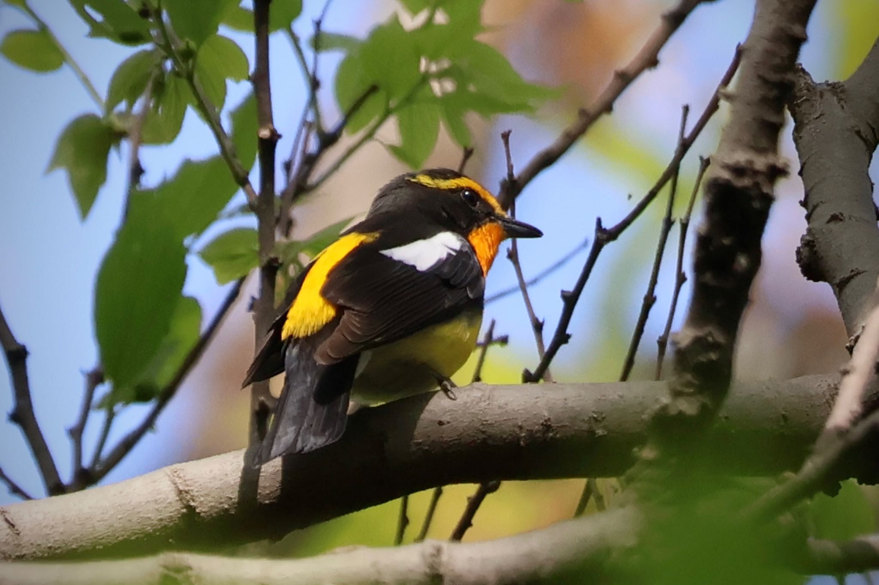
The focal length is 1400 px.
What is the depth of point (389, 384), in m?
0.450
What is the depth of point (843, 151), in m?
0.421
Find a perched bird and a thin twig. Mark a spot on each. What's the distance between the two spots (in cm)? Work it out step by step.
Perched bird: pixel (384, 306), depth ≈ 42.1 cm
Thin twig: pixel (626, 223), depth ≈ 42.4 cm
Offset in the image plane ≈ 7.7 cm
Depth offset = 42.4 − 42.1 = 0.3 cm
Distance = √(offset in the image plane² + depth offset²) = √(7.7² + 0.3²) = 7.7 cm
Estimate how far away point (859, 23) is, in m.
0.586
